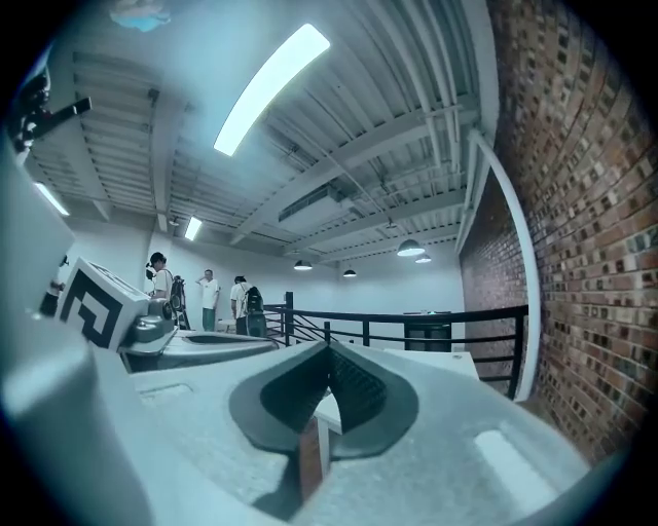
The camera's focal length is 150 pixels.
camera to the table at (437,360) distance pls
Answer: 76 centimeters, roughly.
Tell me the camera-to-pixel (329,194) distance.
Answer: Estimated at 231 centimeters.
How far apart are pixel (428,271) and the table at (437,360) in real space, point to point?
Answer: Approximately 573 centimeters.
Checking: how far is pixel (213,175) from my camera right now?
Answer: Looks like 191 centimeters.
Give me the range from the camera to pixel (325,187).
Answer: 238 centimeters.
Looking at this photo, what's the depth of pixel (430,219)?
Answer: Close to 369 centimeters.
